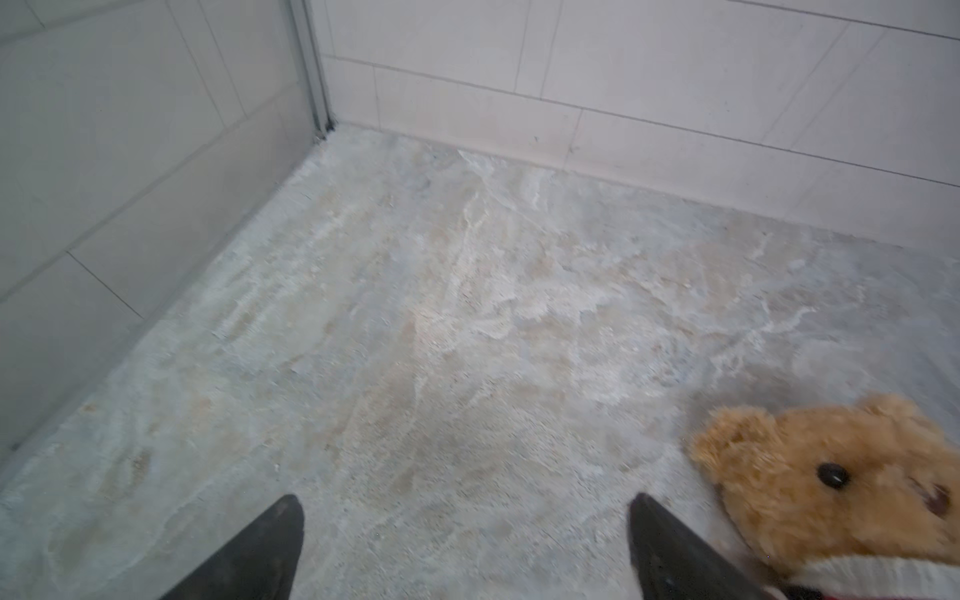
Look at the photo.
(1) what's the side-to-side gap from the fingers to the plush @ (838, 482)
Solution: 23.4 cm right.
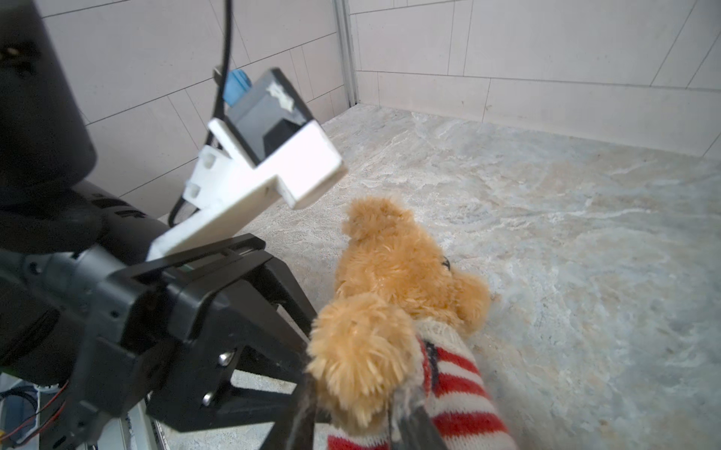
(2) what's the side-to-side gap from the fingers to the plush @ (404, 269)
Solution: 3.9 cm right.
